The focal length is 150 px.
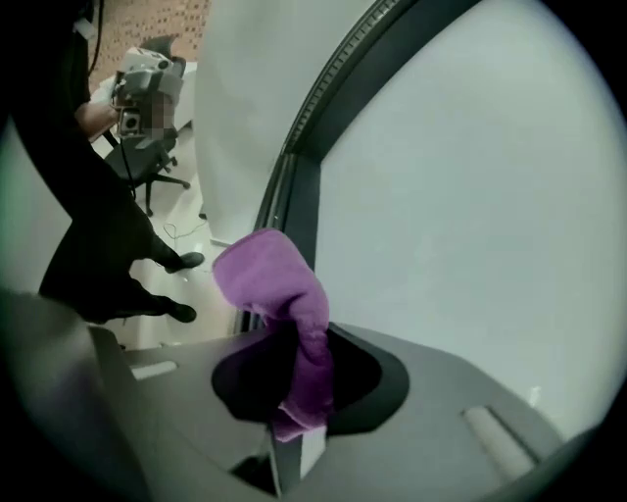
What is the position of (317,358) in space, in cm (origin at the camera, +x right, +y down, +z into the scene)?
(0.2, 7.1, 8.3)

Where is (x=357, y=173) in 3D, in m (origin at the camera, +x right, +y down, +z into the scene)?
(0.060, -0.105, 0.189)

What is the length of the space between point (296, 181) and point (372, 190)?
0.162 meters

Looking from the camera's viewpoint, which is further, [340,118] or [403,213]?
[340,118]

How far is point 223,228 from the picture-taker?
2.632ft

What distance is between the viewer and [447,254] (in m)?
0.078

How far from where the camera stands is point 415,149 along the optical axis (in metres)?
0.107

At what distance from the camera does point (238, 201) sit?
22.64 inches

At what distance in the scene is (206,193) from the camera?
545mm

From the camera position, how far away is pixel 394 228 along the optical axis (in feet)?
0.400

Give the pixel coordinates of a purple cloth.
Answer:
(269, 279)

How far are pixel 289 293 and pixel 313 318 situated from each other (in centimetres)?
2.2

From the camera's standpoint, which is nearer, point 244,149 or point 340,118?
point 340,118

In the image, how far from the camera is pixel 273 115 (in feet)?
0.928

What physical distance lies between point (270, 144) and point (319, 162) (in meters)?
0.165

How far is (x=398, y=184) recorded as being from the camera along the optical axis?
124 mm

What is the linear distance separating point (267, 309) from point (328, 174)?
0.877 feet

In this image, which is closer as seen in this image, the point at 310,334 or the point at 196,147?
the point at 310,334
